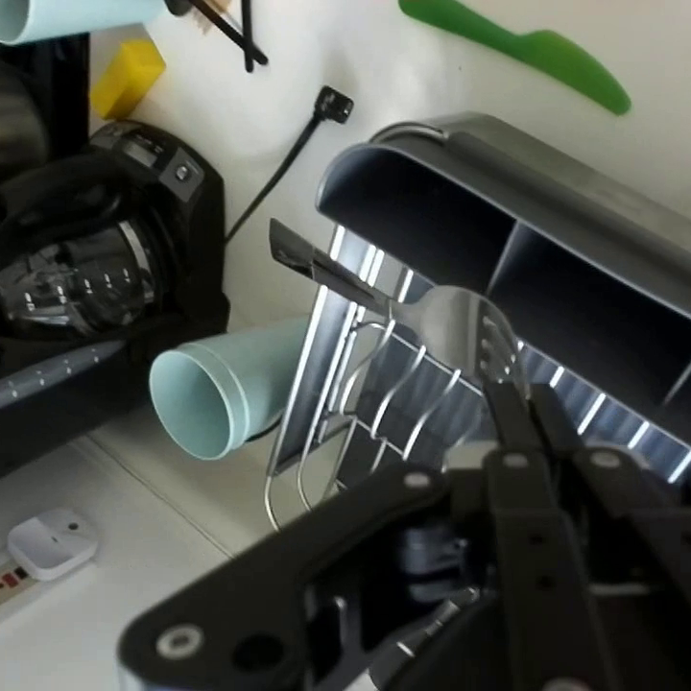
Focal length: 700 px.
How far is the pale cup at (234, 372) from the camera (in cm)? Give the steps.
Physical span ≈ 8.3 cm
Edge pixels: (224, 333), (251, 440)
Span in the image = √((251 - 224)² + (440 - 333)²) = 110 px
Depth = focal length · physical span / span in the image = 700 · 8.3 / 110 = 52.8 cm
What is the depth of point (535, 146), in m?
0.37
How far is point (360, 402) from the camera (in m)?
0.56
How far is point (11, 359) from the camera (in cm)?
52.7
